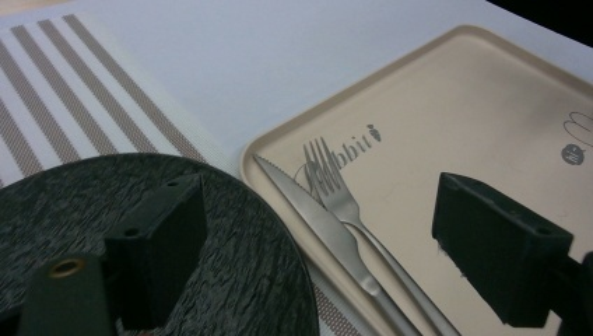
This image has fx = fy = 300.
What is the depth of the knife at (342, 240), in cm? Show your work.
Real span ≈ 1.8 cm
Endpoints: (330, 250), (350, 234)
Span in the image = √((350 − 330)² + (250 − 234)²) = 26 px
Distance from the camera = focal length × real span / span in the image = 300 × 1.8 / 26 = 20.8 cm
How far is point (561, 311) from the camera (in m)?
0.063
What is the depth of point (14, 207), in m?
0.172
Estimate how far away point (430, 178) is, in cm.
24.7
